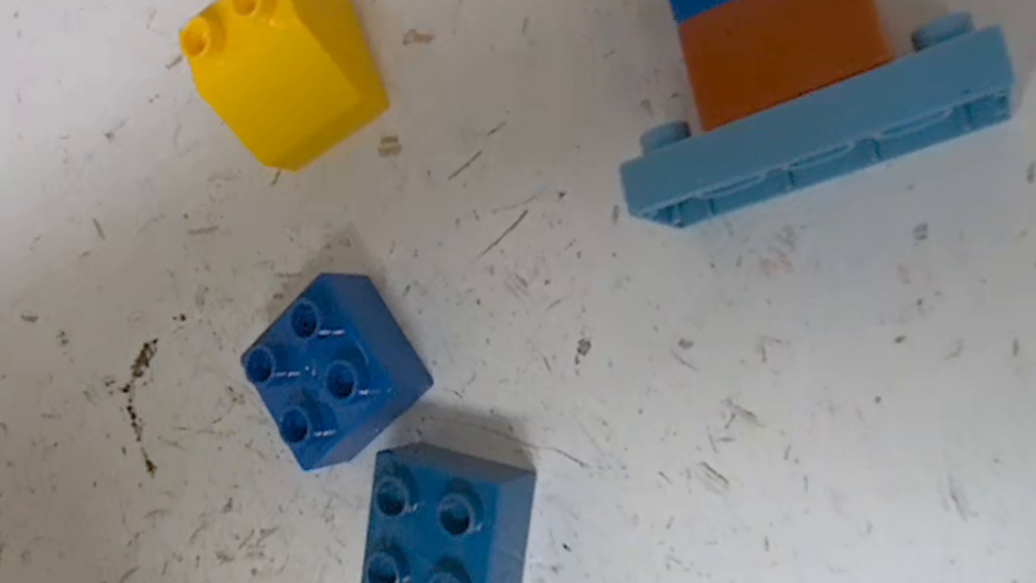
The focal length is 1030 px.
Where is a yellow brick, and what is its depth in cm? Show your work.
Position in the image: (285, 63)
Edge pixels: (222, 121), (356, 7)
Apparent span = √((356 - 222)² + (121 - 7)²) = 176 px
Actual span ≈ 4.1 cm
Depth = focal length × actual span / apparent span = 1030 × 4.1 / 176 = 24.0 cm
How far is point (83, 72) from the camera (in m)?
0.300
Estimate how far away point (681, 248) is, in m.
0.217
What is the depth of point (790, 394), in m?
0.208
